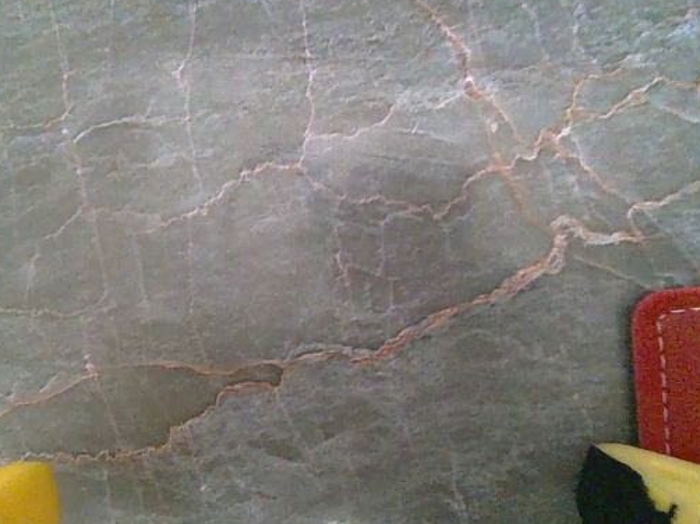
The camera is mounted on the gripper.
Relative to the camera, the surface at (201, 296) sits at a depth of 4 inches.
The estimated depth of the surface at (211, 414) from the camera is 4 inches.
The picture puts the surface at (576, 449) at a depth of 4 inches.
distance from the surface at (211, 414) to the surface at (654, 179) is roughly 3 inches
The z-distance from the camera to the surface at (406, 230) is 4 inches.
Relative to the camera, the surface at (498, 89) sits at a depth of 4 inches.
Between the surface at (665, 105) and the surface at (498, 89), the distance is 1 inch.
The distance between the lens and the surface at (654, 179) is 4 inches.
